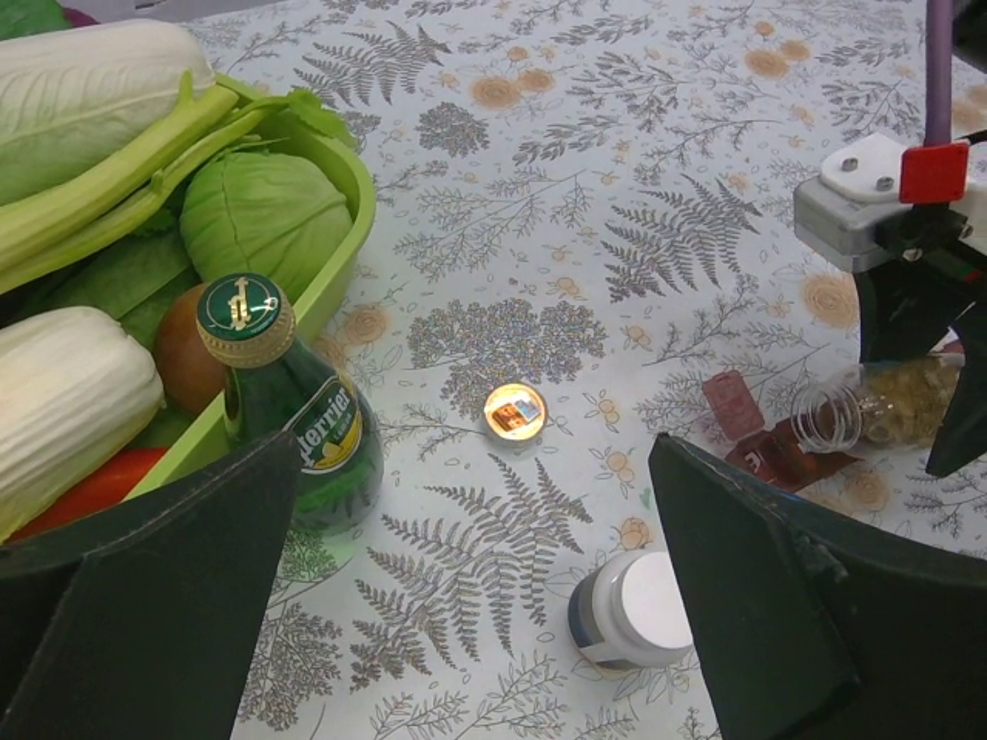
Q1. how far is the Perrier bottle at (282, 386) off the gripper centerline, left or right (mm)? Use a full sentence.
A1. The lateral move that lines the hand up with the Perrier bottle at (282, 386) is 68 millimetres left.

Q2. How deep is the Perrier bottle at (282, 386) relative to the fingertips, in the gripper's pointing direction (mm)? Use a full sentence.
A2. The gripper's remaining advance to be level with the Perrier bottle at (282, 386) is 49 millimetres.

